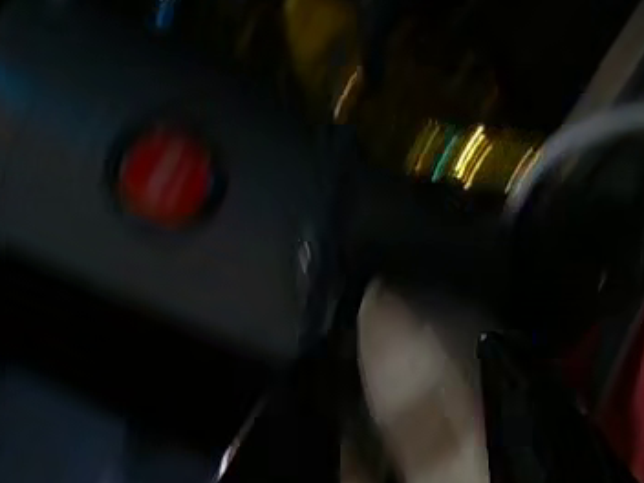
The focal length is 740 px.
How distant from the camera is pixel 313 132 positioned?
0.328 meters

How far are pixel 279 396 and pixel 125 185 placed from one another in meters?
0.236

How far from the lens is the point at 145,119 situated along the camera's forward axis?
1.010 feet

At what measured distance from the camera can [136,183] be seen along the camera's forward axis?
311 millimetres

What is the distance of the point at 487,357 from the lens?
0.313ft

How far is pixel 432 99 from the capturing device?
463mm

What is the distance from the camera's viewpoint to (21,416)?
0.405m

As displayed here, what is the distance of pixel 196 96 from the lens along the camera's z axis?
314 mm

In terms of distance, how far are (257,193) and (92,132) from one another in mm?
72

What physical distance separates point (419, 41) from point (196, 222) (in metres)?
0.223

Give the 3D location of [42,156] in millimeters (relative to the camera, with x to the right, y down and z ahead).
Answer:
(-115, -35, 307)

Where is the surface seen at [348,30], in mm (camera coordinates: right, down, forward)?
(17, -132, 461)

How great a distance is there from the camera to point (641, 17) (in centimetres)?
41.0

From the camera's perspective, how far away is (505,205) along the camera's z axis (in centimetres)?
36.9

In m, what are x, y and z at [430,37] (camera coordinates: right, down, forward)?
(0.070, -0.130, 0.466)
